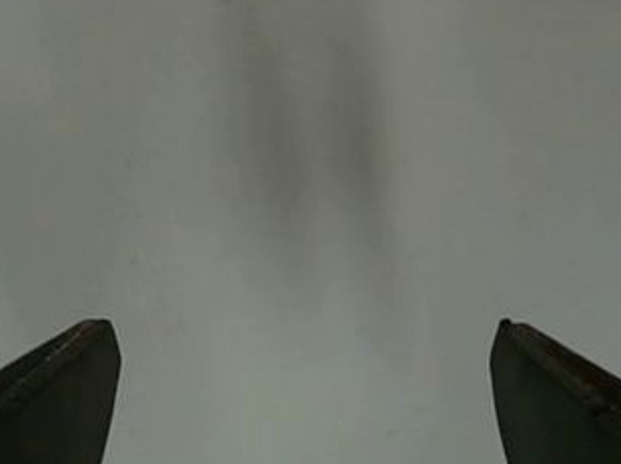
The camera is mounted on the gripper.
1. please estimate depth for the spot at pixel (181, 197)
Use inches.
approx. 10.0 in
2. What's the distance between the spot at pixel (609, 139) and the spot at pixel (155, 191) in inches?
approx. 5.9 in
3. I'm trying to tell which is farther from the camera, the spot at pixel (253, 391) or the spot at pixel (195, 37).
the spot at pixel (253, 391)
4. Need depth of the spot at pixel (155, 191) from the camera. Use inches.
approx. 9.9 in
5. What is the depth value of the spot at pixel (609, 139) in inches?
approx. 10.2 in
